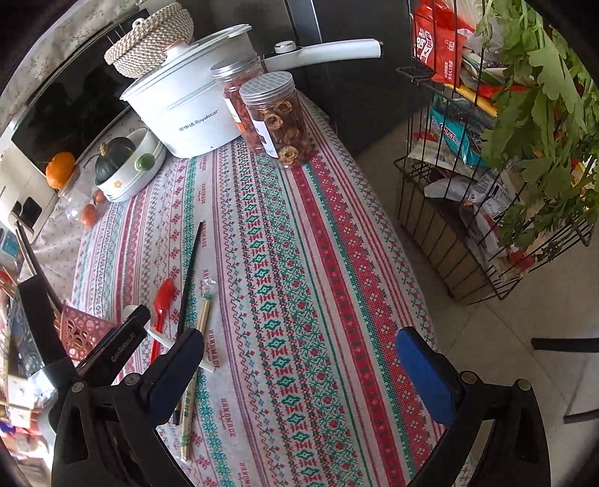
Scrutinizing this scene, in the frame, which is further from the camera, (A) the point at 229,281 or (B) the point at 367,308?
(A) the point at 229,281

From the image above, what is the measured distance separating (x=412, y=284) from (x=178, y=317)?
24.7cm

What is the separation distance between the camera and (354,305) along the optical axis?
0.628 ft

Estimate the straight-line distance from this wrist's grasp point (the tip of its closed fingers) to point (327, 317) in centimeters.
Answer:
7.1

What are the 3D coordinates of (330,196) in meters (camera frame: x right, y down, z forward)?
(0.032, -0.073, 0.245)

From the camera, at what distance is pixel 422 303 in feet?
0.613

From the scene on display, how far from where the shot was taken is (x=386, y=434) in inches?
5.44

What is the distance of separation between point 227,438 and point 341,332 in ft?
0.501

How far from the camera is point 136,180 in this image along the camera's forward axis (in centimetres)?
31.1

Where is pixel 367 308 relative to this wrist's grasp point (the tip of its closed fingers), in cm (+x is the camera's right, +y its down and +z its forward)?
(5.4, 0.1, 5.7)

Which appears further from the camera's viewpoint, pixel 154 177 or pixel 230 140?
pixel 154 177

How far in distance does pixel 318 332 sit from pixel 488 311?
492 millimetres

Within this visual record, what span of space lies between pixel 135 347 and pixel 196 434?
0.392ft

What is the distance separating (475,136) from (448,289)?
0.337m

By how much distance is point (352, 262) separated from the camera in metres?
0.208

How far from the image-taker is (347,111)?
47.4 cm

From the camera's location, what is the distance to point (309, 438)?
153mm

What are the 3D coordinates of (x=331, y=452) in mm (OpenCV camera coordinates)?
(25, 156, 142)

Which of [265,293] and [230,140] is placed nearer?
[265,293]

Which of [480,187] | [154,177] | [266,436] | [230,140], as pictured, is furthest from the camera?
[154,177]

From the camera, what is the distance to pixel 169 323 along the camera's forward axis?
0.229 metres

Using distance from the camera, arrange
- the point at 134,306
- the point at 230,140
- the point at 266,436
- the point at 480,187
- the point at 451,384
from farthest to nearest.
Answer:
the point at 230,140 → the point at 134,306 → the point at 480,187 → the point at 266,436 → the point at 451,384

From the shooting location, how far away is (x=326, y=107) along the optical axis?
44.6 cm

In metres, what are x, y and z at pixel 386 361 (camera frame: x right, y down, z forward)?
(0.068, 0.078, 0.164)

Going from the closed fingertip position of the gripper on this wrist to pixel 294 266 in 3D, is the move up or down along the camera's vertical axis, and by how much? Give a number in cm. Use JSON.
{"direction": "up", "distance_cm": 3.3}

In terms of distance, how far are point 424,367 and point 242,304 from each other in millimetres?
179

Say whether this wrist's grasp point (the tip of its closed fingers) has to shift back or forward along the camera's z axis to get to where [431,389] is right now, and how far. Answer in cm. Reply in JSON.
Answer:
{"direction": "back", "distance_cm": 6.2}
